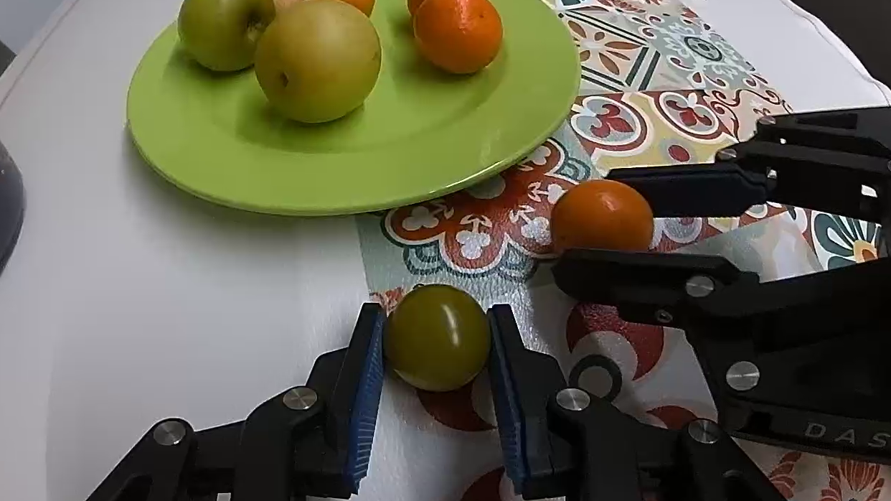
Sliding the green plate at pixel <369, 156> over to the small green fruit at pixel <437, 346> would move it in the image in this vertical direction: down.
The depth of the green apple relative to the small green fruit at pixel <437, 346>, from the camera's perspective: farther.
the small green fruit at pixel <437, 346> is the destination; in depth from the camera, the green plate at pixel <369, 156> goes closer
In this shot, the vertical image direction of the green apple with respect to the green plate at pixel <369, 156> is up.
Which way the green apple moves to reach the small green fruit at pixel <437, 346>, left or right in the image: right.
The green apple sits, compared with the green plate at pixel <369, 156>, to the left in the photo.
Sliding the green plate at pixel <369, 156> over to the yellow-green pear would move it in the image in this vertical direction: up.
